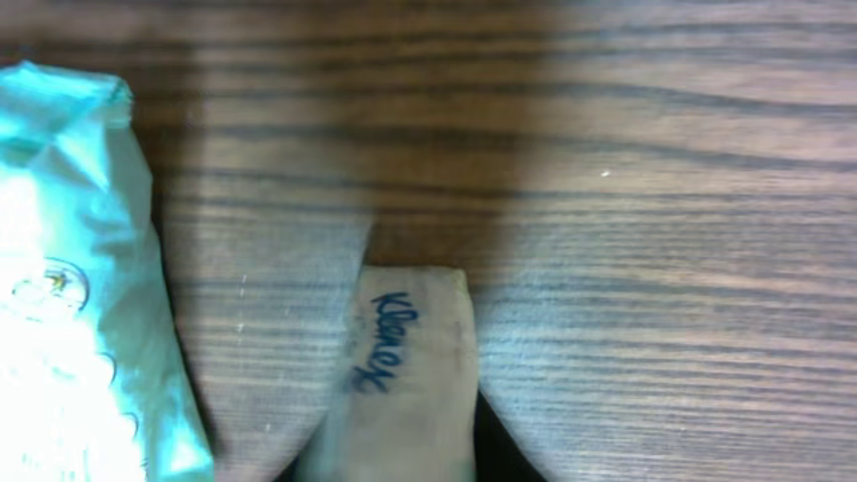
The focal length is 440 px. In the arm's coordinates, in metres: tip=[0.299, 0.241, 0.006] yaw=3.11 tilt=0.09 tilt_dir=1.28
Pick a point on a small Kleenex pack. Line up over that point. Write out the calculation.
Small Kleenex pack: at (409, 362)
Spot straight below the gripper: (425, 356)
Offset right in the picture ~ -0.002 m
Offset up in the picture ~ 0.025 m
Picture right, in the arm's axes = (cos(yaw), sin(yaw)) = (cos(3.11), sin(3.11)) = (-1.000, 0.032)
Picture up, in the arm's axes = (-sin(yaw), cos(yaw)) = (-0.032, -1.000)
Move = offset right * picture right + offset up * picture up = -0.002 * (-1.000, 0.032) + 0.025 * (-0.032, -1.000) = (0.001, -0.025) m
New position = tip + move = (0.299, 0.241) + (0.001, -0.025) = (0.300, 0.216) m
Length of the move = sqrt(0.001**2 + (-0.025)**2) = 0.025 m
Already lined up (within 0.02 m)? 0.025 >= 0.02, so no
